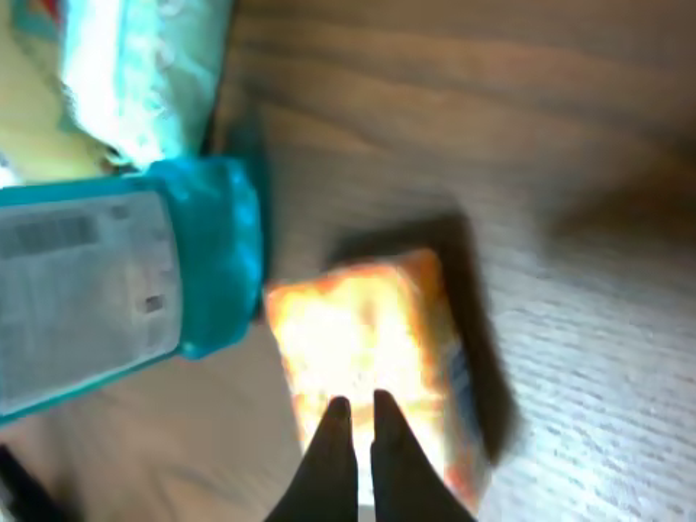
The camera sees the blurred orange packet located at x=373, y=341 at a depth of 13.1 cm.
In this image, the depth of the bottle located at x=61, y=297 is roughly 13.0 cm.
In the comparison between the surface at x=383, y=157 and the surface at x=692, y=363, the closer to the camera is the surface at x=692, y=363.
From the viewpoint of this photo, the surface at x=322, y=383 is 14.4 cm away.
The camera sees the surface at x=7, y=402 at a depth of 12.1 cm.
The surface at x=6, y=350 lies at roughly 12.0 cm from the camera.
The surface at x=284, y=438 appears at a camera distance of 20.7 cm.
